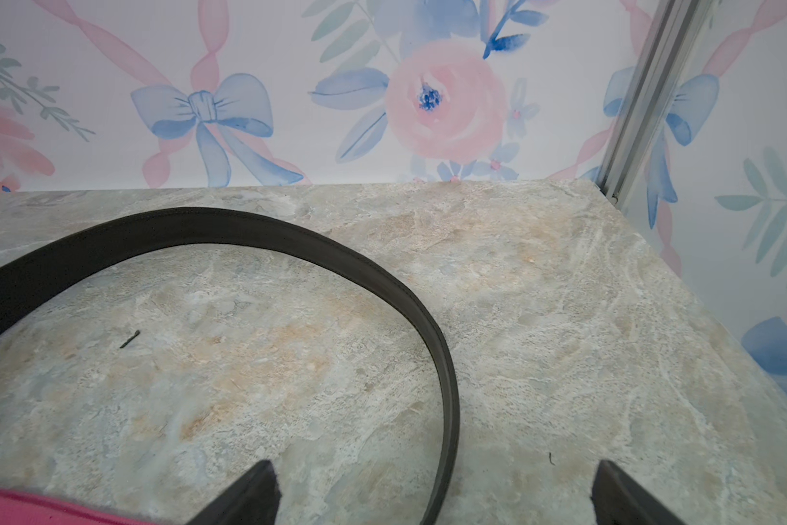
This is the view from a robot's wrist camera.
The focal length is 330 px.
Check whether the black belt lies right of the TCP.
no
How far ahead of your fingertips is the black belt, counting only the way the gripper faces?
Around 18.1 cm forward.
